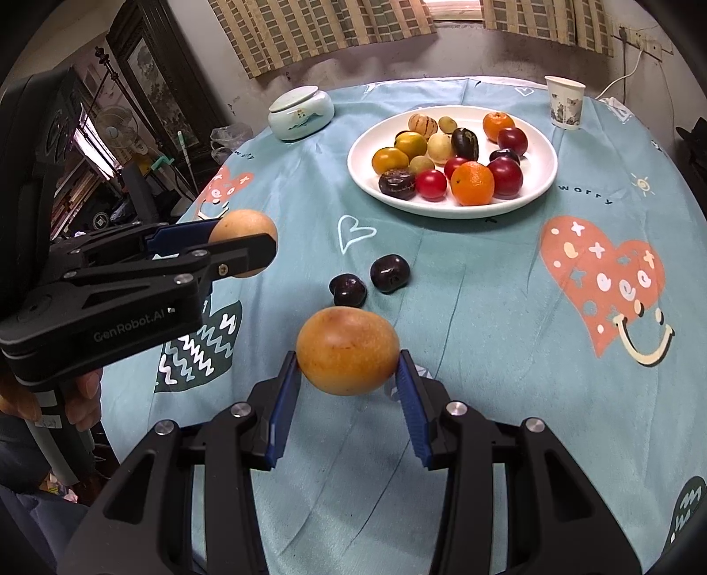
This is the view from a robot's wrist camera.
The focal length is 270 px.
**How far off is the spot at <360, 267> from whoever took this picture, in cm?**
About 24.9 centimetres

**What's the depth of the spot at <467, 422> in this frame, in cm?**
About 6.5 centimetres

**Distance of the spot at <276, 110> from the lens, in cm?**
About 42.7 centimetres

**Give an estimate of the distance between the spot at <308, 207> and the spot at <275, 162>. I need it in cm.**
About 18.8 centimetres

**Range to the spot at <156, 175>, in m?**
About 2.156 metres

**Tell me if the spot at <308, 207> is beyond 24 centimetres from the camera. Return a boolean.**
True

